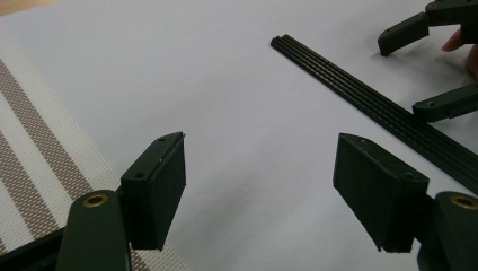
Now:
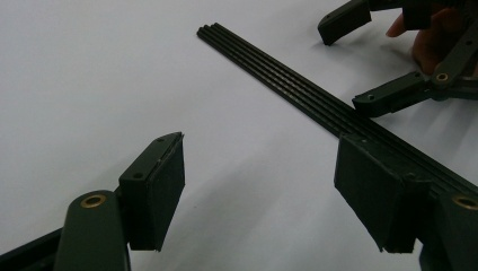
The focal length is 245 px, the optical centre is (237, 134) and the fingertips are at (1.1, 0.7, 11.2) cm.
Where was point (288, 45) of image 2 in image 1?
[348, 55]
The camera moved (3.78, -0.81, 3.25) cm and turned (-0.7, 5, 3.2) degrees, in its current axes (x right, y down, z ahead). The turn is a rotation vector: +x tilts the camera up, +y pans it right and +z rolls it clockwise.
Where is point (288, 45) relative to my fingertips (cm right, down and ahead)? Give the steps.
Match in image 1: (348, 55)
Lens distortion: small
Corrected for the turn = (348, 55) rotated by (0.7, -5, -3.2) degrees = (319, 49)
Parallax in x = 319 - 288 = 31 px
Pixels from centre = 319 - 237 = 82 px
Depth = (focal length × move right - pixels from centre × move ahead) / parallax = (245 × 3.78 - 82 × 3.25) / 31 = (926.1 - 266.5) / 31 = 659.6 / 31 = 21.3 cm
Right of the camera = (x - centre x) × depth / focal length = (288 - 237) × 21.3 / 245 = 4.4 cm
Down from the camera = (y - centre y) × depth / focal length = (45 - 134) × 21.3 / 245 = -7.7 cm
From the fingertips = (right, down, depth) - fingertips = (4.4, -7.7, 21.3) - (1.1, 0.7, 11.2) = (3.3, -8.4, 10.1) cm
Between the fingers? no
